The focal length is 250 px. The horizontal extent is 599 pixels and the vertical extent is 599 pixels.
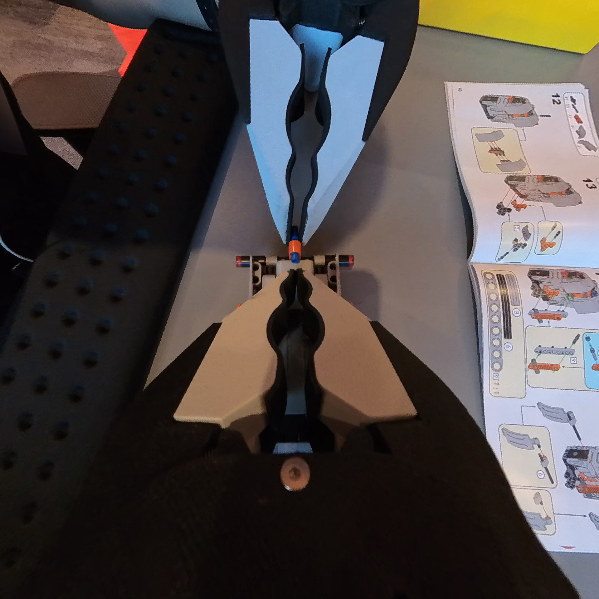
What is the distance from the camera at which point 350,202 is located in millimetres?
209

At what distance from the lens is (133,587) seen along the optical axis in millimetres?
38

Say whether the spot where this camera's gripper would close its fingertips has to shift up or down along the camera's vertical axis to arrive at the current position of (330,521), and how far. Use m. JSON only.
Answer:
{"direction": "down", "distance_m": 0.052}

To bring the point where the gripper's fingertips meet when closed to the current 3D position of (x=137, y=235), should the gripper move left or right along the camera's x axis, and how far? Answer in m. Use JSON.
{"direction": "left", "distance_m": 0.115}

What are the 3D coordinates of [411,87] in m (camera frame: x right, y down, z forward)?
(0.105, -0.199, 0.236)

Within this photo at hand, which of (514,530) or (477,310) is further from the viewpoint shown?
(477,310)

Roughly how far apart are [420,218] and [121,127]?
0.825ft

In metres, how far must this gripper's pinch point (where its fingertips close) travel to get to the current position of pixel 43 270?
0.176

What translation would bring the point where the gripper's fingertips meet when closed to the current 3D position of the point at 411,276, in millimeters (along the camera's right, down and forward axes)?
(89, -5, 42)

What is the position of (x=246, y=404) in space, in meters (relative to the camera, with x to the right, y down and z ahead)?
(-0.014, 0.028, 0.067)

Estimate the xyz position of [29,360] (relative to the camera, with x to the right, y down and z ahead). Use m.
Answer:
(-0.172, 0.039, 0.160)

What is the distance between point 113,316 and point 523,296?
28.7 cm

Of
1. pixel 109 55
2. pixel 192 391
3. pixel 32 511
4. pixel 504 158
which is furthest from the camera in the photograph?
pixel 109 55

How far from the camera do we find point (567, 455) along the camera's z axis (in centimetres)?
16.5

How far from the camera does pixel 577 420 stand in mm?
169

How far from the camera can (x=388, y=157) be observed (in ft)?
0.719

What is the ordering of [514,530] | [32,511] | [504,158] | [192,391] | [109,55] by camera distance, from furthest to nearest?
[109,55] > [504,158] > [32,511] > [192,391] > [514,530]

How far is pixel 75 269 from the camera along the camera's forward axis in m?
0.174

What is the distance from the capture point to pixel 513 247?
18.9cm

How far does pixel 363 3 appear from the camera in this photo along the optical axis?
0.369 ft

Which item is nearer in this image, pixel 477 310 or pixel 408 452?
pixel 408 452

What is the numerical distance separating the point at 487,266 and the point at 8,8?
236.1 centimetres

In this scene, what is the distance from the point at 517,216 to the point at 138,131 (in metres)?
0.301

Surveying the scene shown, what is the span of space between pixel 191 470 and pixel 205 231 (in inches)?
7.29

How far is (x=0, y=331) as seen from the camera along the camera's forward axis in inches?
6.46

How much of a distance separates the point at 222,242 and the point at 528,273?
23.5 cm

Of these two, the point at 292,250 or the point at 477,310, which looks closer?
the point at 292,250
